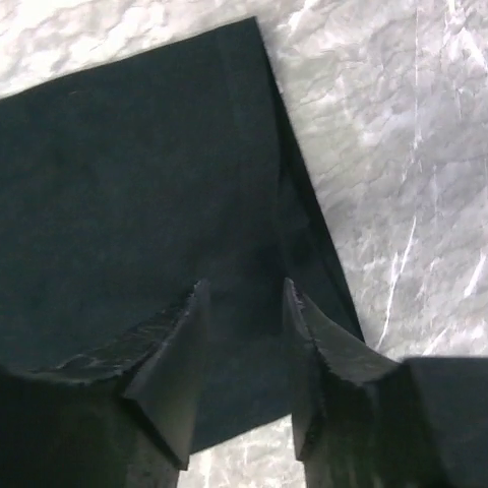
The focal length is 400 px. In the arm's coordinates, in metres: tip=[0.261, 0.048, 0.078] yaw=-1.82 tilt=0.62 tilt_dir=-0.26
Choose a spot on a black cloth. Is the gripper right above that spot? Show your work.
Black cloth: pixel (139, 177)
Where the gripper would land: (250, 243)
Error right in the picture ≈ -0.058 m
Error up in the picture ≈ 0.036 m
Picture right, in the arm's axes = (cos(yaw), sin(yaw)) = (cos(-1.82), sin(-1.82)) = (-0.247, -0.969)
Picture up, in the arm's axes = (-sin(yaw), cos(yaw)) = (0.969, -0.247)
Move = error right × picture right + error up × picture up = -0.058 × (-0.247, -0.969) + 0.036 × (0.969, -0.247) = (0.049, 0.047) m
Goal = tip + move = (0.261, 0.048) + (0.049, 0.047) = (0.310, 0.095) m
Length of the move = √(0.049² + 0.047²) = 0.068 m
Lined up (within 0.02 m)? 0.068 ≥ 0.02, so no
